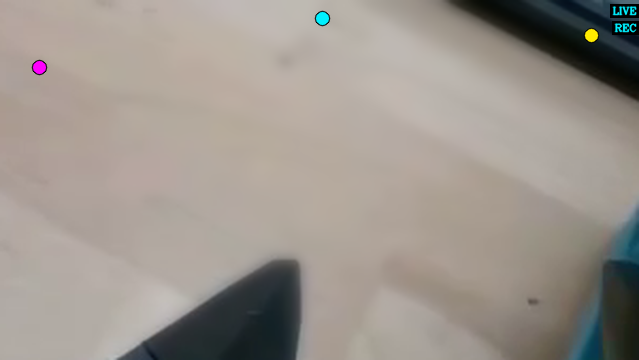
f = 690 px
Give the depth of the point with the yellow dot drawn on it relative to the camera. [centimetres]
26.1 centimeters.
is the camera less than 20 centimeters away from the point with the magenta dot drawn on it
No.
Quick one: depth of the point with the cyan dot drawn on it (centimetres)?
27.1 centimeters.
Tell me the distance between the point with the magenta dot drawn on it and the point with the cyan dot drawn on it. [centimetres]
10.4 centimeters.
